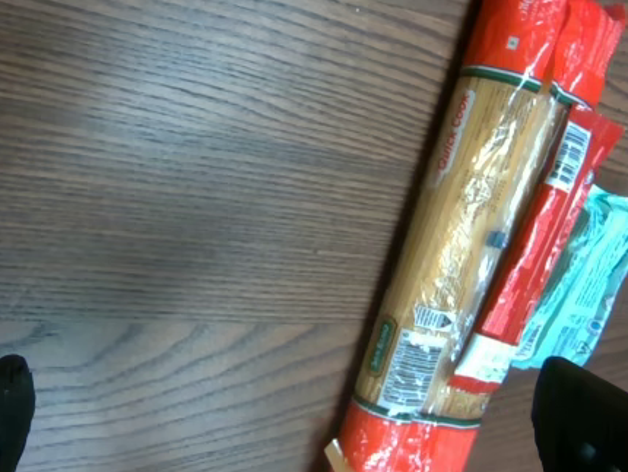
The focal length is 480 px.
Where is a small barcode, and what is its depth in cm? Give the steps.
Location: (574, 142)
Edge pixels: (559, 187), (581, 127)
Size in pixels = √((581 - 559)² + (187 - 127)²) = 64 px
Physical size ≈ 3.2 cm
Depth = focal length · physical size / size in pixels = 480 · 3.2 / 64 = 24.0 cm
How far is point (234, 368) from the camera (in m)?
0.241
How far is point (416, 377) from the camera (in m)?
0.250
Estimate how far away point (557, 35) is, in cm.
22.7
